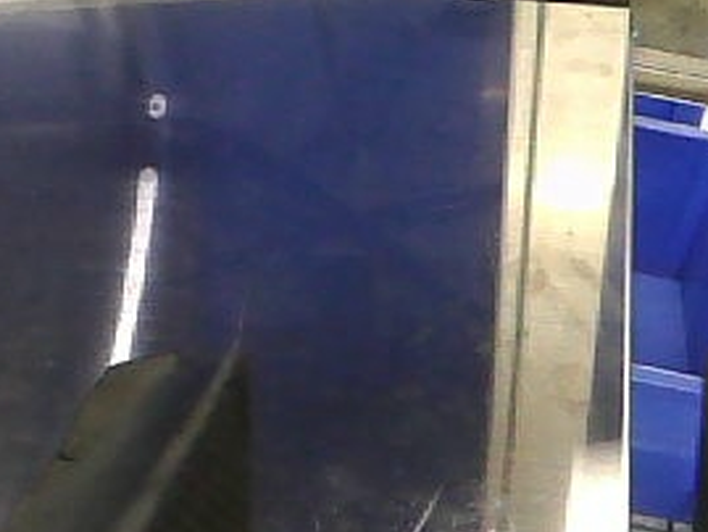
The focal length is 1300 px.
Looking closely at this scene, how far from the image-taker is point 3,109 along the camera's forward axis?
1.930 ft

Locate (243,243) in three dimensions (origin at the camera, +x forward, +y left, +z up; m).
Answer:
(0.516, 0.043, 0.009)

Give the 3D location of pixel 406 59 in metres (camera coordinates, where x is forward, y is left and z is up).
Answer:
(0.616, -0.025, 0.099)

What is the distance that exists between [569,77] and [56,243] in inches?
9.58

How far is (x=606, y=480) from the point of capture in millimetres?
421

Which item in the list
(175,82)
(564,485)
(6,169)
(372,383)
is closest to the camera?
(564,485)

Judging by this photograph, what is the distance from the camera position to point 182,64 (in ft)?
2.018

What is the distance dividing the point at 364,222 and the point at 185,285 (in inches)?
2.97

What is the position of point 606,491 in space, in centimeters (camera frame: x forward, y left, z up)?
(41.9, -8.1, -7.1)

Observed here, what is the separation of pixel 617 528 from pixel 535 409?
52 millimetres

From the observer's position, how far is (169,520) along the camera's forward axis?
95 millimetres

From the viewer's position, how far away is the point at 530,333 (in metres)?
0.471

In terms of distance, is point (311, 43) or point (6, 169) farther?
point (311, 43)

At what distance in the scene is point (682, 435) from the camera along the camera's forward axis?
103.0 cm

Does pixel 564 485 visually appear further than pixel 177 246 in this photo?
No

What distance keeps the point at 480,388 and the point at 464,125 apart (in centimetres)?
16.0

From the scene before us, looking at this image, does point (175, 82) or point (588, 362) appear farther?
point (175, 82)

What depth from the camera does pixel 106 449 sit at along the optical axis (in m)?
0.098

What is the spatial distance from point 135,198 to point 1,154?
2.66 inches

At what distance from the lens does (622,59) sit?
60.7cm

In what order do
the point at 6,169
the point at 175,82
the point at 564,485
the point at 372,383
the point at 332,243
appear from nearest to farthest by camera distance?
the point at 564,485
the point at 372,383
the point at 332,243
the point at 6,169
the point at 175,82

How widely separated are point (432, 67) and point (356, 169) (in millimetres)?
87

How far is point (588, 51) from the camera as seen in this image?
0.617 meters
